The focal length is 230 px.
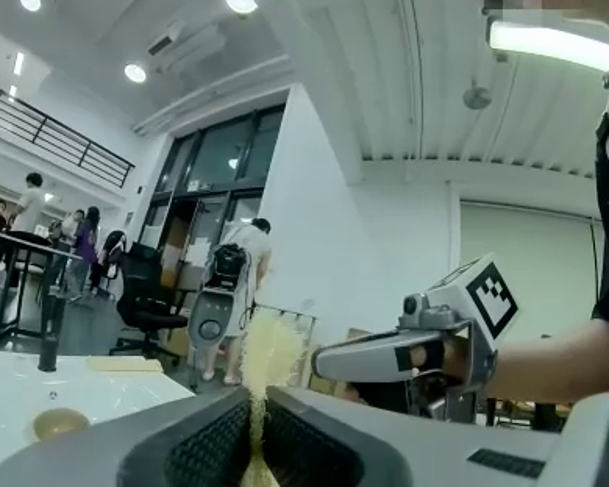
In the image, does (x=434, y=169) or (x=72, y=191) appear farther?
(x=72, y=191)

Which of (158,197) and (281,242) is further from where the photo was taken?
(158,197)

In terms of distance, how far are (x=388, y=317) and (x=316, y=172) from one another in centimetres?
205.2

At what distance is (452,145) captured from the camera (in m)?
2.358

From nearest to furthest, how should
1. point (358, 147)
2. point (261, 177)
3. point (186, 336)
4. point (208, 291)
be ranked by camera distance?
point (208, 291) < point (186, 336) < point (358, 147) < point (261, 177)

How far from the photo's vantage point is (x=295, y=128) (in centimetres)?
366.3

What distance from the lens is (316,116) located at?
11.774 feet

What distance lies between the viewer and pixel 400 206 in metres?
2.702

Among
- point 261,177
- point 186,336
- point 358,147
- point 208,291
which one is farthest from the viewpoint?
point 261,177

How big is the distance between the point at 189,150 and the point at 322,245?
169.22 inches

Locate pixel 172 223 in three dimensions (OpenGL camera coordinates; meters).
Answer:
(-2.832, 0.489, -4.618)

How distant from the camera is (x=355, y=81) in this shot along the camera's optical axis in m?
1.885

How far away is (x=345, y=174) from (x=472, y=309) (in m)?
2.824

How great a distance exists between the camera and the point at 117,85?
13.854 feet

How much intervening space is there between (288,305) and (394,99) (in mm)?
2391

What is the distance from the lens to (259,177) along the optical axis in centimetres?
394.5

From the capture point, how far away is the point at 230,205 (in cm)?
408.6

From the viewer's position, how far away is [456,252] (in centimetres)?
233.3

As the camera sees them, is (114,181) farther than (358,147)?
Yes

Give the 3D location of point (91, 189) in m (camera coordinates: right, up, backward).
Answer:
(-5.091, 1.522, -4.324)

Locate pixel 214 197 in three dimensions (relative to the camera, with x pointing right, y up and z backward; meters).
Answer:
(-1.684, 0.918, -4.286)

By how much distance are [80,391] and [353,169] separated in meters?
2.893

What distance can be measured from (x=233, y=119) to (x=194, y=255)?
10.453ft
